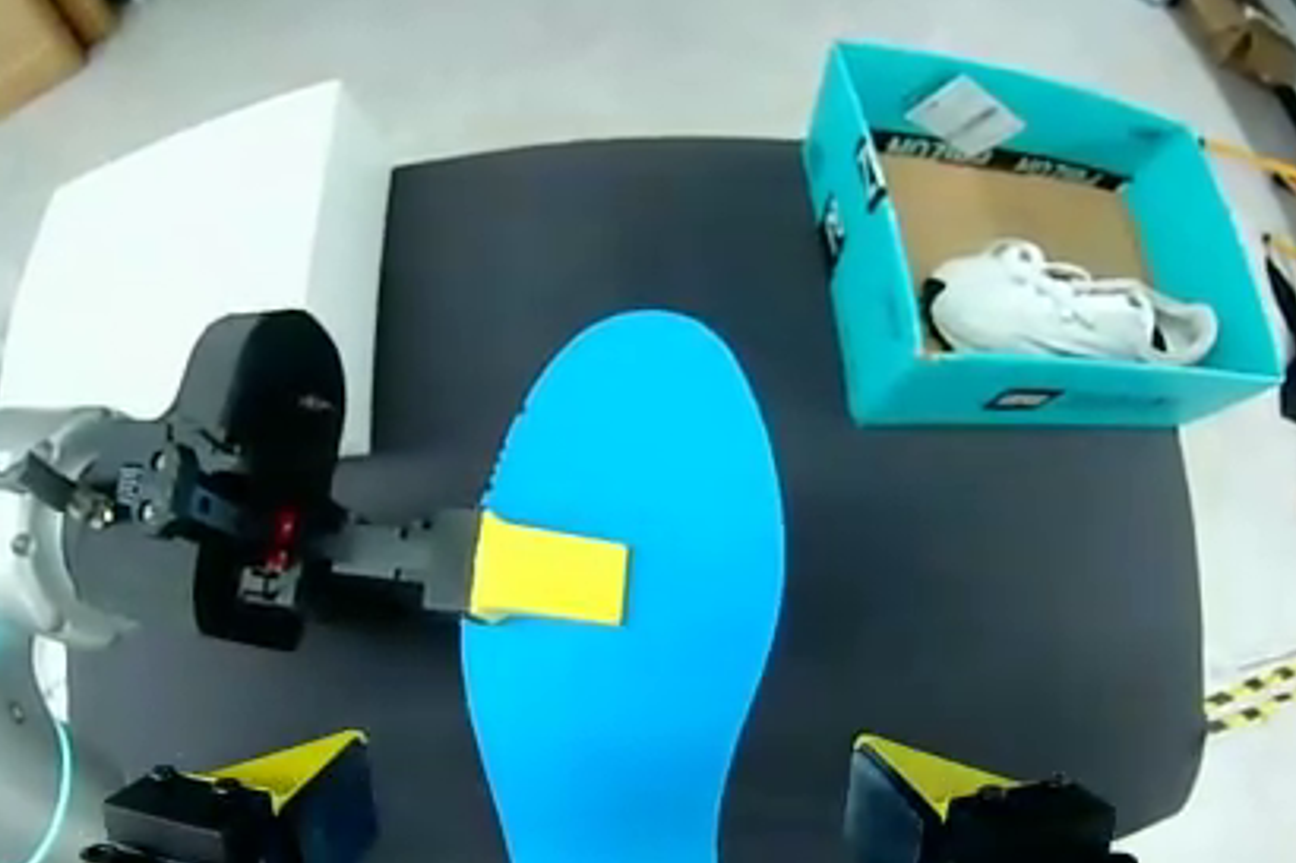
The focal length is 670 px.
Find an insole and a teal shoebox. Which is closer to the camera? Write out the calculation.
Insole: pixel (605, 728), depth ≈ 17.7 cm
Teal shoebox: pixel (937, 153), depth ≈ 54.0 cm
Compare the depths: 17.7 < 54.0
Answer: insole
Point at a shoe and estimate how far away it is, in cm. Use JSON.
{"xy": [994, 301], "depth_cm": 46.7}
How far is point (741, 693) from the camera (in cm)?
17.6
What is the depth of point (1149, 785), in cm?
45.7
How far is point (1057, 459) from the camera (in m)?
0.509
